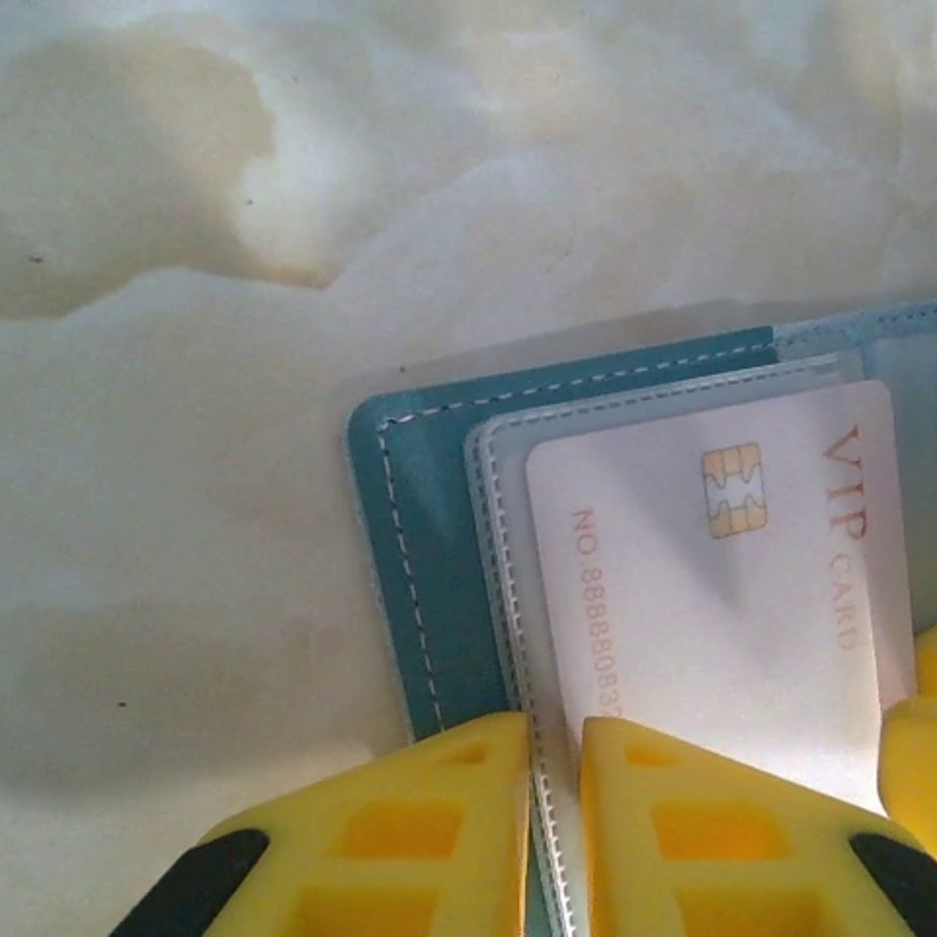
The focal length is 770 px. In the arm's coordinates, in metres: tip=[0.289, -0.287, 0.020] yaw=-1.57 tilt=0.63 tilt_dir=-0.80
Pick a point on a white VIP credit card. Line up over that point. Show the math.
White VIP credit card: at (721, 588)
Spot straight below the gripper: (557, 755)
Offset right in the picture ≈ 0.020 m
Offset up in the picture ≈ 0.019 m
Picture right, in the arm's axes = (cos(yaw), sin(yaw)) = (cos(-1.57), sin(-1.57)) = (0.001, -1.000)
Picture up, in the arm's axes = (-sin(yaw), cos(yaw)) = (1.000, 0.001)
Move = offset right · picture right + offset up · picture up = 0.020 · (0.001, -1.000) + 0.019 · (1.000, 0.001) = (0.019, -0.020) m
Target = tip + move = (0.289, -0.287) + (0.019, -0.020) = (0.308, -0.307) m
Distance to move = √(0.019² + (-0.020)²) = 0.028 m
Lined up before moving (within 0.02 m)? 0.028 ≥ 0.02, so no
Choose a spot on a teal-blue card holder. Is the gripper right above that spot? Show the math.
Teal-blue card holder: at (410, 567)
Spot straight below the gripper: (557, 755)
Offset right in the picture ≈ -0.017 m
Offset up in the picture ≈ 0.023 m
Picture right, in the arm's axes = (cos(yaw), sin(yaw)) = (cos(-1.57), sin(-1.57)) = (0.001, -1.000)
Picture up, in the arm's axes = (-sin(yaw), cos(yaw)) = (1.000, 0.001)
Move = offset right · picture right + offset up · picture up = -0.017 · (0.001, -1.000) + 0.023 · (1.000, 0.001) = (0.023, 0.017) m
Target = tip + move = (0.289, -0.287) + (0.023, 0.017) = (0.312, -0.270) m
Distance to move = √(0.023² + 0.017²) = 0.029 m
Lined up (within 0.02 m)? 0.029 ≥ 0.02, so no
